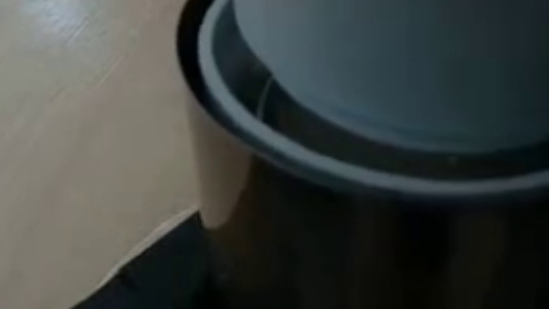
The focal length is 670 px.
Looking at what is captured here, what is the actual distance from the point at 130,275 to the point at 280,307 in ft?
0.061

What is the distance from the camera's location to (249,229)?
0.211ft

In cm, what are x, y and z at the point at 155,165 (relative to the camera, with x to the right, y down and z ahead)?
(-2.9, 0.3, 16.5)

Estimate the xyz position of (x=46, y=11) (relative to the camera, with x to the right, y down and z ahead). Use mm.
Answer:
(-79, -50, 233)

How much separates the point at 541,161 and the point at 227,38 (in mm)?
31

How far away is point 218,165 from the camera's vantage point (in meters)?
0.062

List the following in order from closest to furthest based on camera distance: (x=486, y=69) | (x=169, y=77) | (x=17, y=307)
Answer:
(x=486, y=69) → (x=17, y=307) → (x=169, y=77)

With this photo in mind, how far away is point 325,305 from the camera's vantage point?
65mm

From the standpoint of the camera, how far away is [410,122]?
0.056m

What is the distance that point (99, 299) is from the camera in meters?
0.071

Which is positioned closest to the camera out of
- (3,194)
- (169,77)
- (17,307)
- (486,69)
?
(486,69)

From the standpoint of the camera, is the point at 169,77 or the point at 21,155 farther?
the point at 169,77

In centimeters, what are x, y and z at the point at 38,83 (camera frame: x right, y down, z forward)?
(-6.9, -2.1, 19.7)

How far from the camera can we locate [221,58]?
64 millimetres

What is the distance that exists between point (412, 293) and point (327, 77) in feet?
0.070

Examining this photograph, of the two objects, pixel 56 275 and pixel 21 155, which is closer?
pixel 56 275

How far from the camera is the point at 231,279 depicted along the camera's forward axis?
71 mm

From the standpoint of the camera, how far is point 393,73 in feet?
0.175

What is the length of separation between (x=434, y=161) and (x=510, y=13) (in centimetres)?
1.5

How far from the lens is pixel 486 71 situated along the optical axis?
52 millimetres

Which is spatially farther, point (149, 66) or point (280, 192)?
point (149, 66)

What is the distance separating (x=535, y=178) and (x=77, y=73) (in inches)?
6.62
